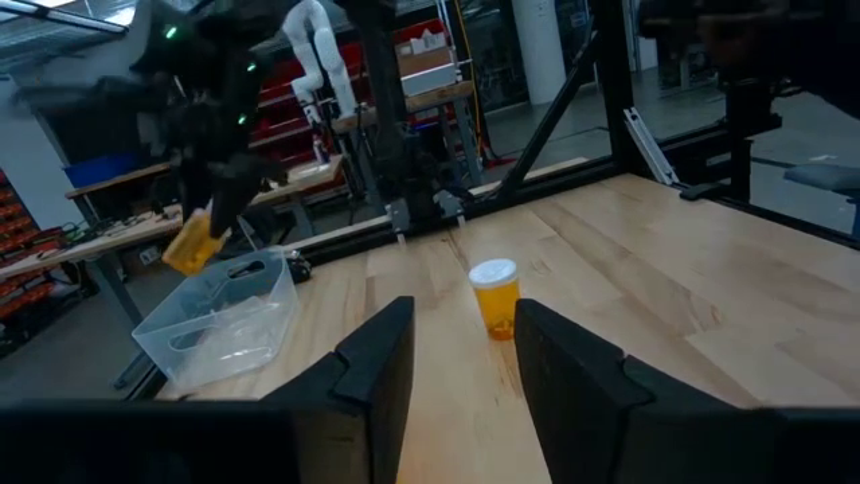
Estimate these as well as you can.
the white cap seen at [493, 273] distance along gripper axis:
27 centimeters.
the white cap seen at [493, 273] left-right relation to gripper:
Right.
